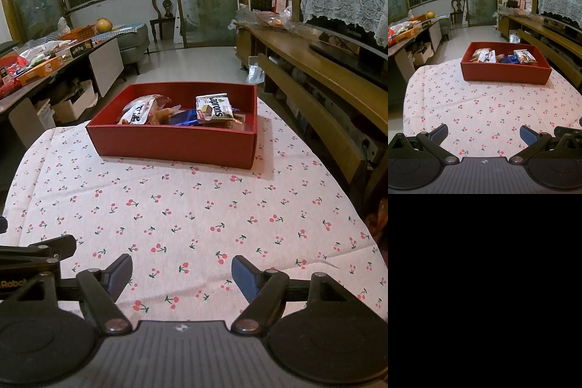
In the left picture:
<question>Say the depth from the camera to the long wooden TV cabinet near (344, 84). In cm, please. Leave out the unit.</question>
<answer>31.9</answer>
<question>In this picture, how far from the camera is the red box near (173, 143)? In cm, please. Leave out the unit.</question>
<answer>33.6</answer>
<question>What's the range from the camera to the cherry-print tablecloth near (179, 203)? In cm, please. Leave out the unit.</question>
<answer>30.7</answer>
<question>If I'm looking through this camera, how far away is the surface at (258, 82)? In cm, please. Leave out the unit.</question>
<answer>91.5</answer>
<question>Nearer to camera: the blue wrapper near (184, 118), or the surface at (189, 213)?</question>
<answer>surface at (189, 213)</answer>
